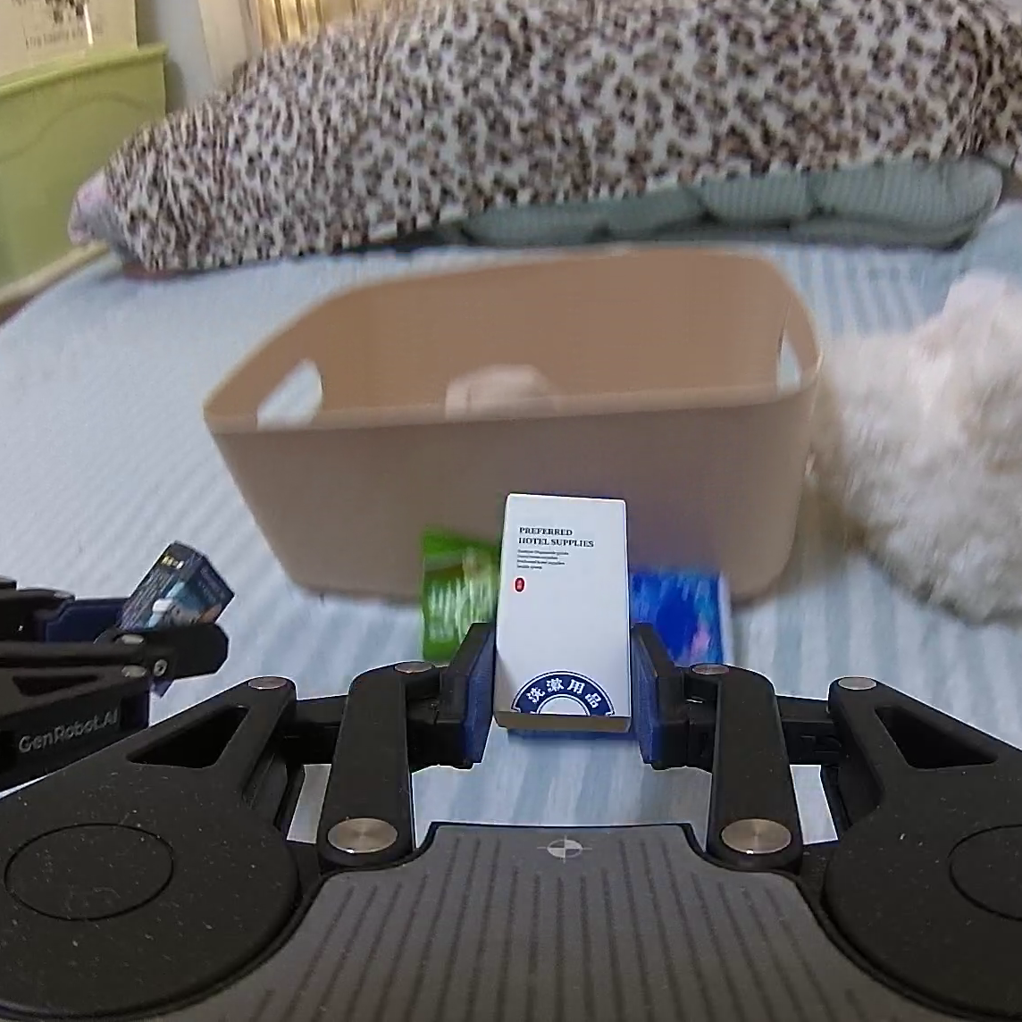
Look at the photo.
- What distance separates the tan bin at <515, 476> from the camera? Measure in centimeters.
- The depth is 26.7 cm.
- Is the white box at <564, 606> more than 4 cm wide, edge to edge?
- no
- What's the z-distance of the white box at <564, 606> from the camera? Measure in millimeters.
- 142 mm or so.
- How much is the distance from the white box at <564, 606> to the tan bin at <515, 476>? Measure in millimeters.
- Close to 130 mm.
